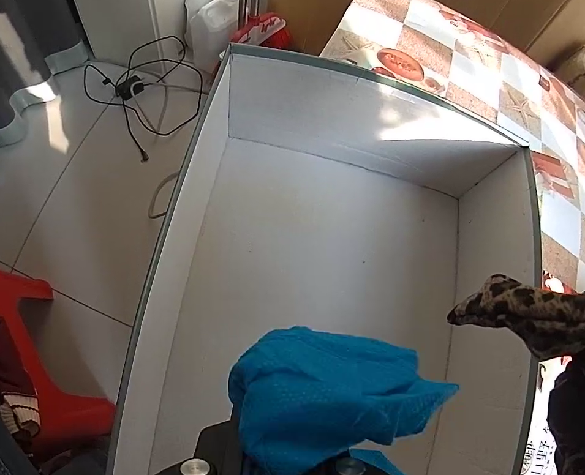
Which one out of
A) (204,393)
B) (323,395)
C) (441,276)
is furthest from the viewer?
(441,276)

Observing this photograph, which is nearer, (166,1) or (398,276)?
(398,276)

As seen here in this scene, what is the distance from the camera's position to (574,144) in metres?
0.37

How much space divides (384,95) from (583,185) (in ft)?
1.05

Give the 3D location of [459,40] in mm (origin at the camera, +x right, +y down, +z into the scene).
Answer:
(204, -251, 387)

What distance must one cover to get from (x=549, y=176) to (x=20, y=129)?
116.9cm

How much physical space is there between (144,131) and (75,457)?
0.77 m

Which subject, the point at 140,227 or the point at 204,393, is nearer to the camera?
the point at 204,393

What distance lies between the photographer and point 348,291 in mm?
257

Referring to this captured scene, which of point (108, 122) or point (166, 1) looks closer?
point (166, 1)

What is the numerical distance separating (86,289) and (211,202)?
64.1cm

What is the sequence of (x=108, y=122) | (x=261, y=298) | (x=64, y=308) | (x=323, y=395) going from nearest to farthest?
1. (x=323, y=395)
2. (x=261, y=298)
3. (x=64, y=308)
4. (x=108, y=122)

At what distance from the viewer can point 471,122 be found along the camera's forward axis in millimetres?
216

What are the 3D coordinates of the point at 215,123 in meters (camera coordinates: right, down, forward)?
(-0.045, -0.069, 0.216)

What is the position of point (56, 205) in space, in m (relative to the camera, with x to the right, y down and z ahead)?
(-0.578, -0.102, 0.802)

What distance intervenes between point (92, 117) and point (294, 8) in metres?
0.61

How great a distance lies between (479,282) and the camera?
0.791 ft

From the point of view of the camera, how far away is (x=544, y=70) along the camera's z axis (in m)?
0.41

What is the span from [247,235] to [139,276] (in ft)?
1.98

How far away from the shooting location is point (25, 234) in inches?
30.11

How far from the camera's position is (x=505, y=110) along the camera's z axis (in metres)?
0.36

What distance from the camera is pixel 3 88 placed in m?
0.73

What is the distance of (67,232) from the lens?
784 millimetres
